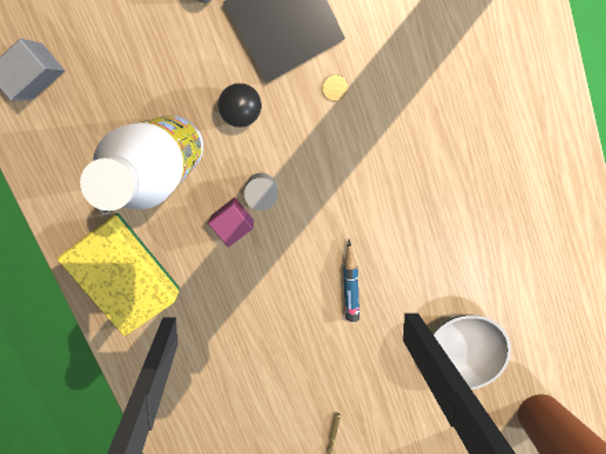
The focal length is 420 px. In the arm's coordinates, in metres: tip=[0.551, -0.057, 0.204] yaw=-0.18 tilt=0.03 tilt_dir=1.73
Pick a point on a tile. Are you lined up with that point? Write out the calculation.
Tile: at (284, 18)
Spot straight below the gripper: (273, 189)
Error right in the image: about 0.012 m
Error up in the image: about 0.154 m
Image right, in the arm's axes = (cos(yaw), sin(yaw)) = (cos(-0.18), sin(-0.18)) = (0.984, -0.179)
Image up, in the arm's axes = (-sin(yaw), cos(yaw)) = (0.179, 0.984)
Move = error right * image right + error up * image up = 0.012 * (0.984, -0.179) + 0.154 * (0.179, 0.984) = (0.039, 0.149) m
New position = tip + move = (0.551, -0.057) + (0.039, 0.149) = (0.590, 0.092) m
Length of the move = sqrt(0.039^2 + 0.149^2) = 0.154 m
Lined up (within 0.02 m)? 0.154 >= 0.02, so no
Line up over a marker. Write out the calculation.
Marker: at (351, 285)
Spot straight below the gripper: (273, 189)
Error right in the image: about 0.077 m
Error up in the image: about -0.102 m
Image right, in the arm's axes = (cos(yaw), sin(yaw)) = (cos(-0.18), sin(-0.18)) = (0.984, -0.179)
Image up, in the arm's axes = (-sin(yaw), cos(yaw)) = (0.179, 0.984)
Move = error right * image right + error up * image up = 0.077 * (0.984, -0.179) + (-0.102) * (0.179, 0.984) = (0.058, -0.114) m
New position = tip + move = (0.551, -0.057) + (0.058, -0.114) = (0.609, -0.171) m
Length of the move = sqrt(0.058^2 + (-0.114)^2) = 0.128 m
Lined up already (within 0.02 m)? 0.128 >= 0.02, so no
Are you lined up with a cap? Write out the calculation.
Cap: at (260, 191)
Spot straight below the gripper: (273, 189)
Error right in the image: about -0.012 m
Error up in the image: about -0.002 m
Image right, in the arm's axes = (cos(yaw), sin(yaw)) = (cos(-0.18), sin(-0.18)) = (0.984, -0.179)
Image up, in the arm's axes = (-sin(yaw), cos(yaw)) = (0.179, 0.984)
Move = error right * image right + error up * image up = -0.012 * (0.984, -0.179) + (-0.002) * (0.179, 0.984) = (-0.012, 0.000) m
New position = tip + move = (0.551, -0.057) + (-0.012, 0.000) = (0.539, -0.057) m
Length of the move = sqrt((-0.012)^2 + 0.000^2) = 0.012 m
Lined up (within 0.02 m)? 0.012 < 0.02, so yes
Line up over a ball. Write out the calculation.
Ball: at (240, 105)
Spot straight below the gripper: (273, 189)
Error right in the image: about -0.028 m
Error up in the image: about 0.078 m
Image right, in the arm's axes = (cos(yaw), sin(yaw)) = (cos(-0.18), sin(-0.18)) = (0.984, -0.179)
Image up, in the arm's axes = (-sin(yaw), cos(yaw)) = (0.179, 0.984)
Move = error right * image right + error up * image up = -0.028 * (0.984, -0.179) + 0.078 * (0.179, 0.984) = (-0.014, 0.082) m
New position = tip + move = (0.551, -0.057) + (-0.014, 0.082) = (0.537, 0.025) m
Length of the move = sqrt((-0.014)^2 + 0.082^2) = 0.083 m
Lined up already (within 0.02 m)? 0.083 >= 0.02, so no
